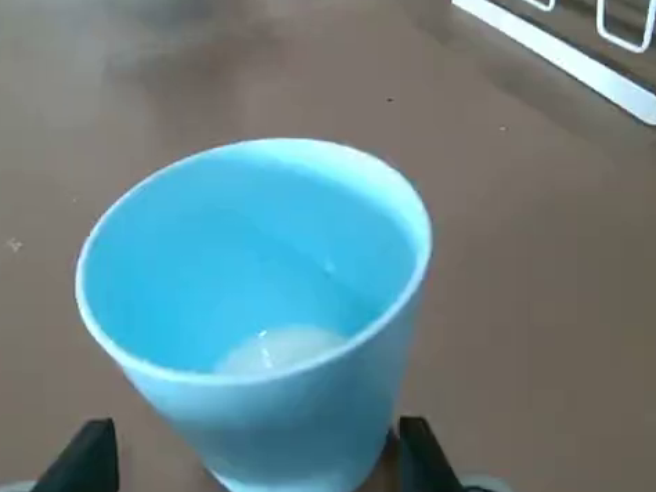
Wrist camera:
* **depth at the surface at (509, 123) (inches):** 12
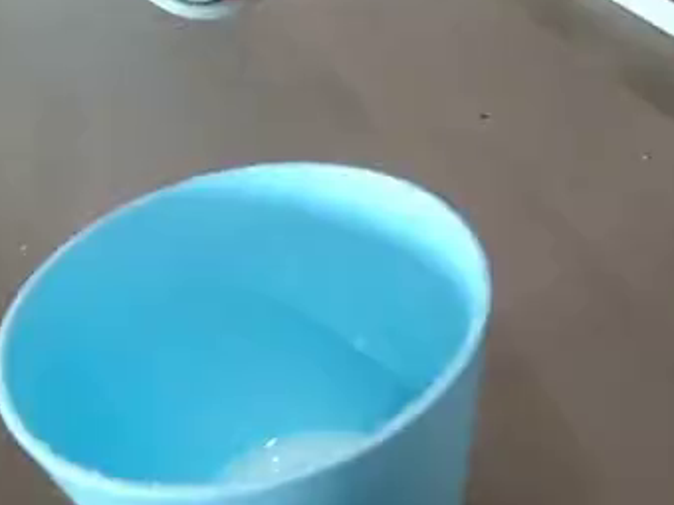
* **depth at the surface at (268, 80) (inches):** 15
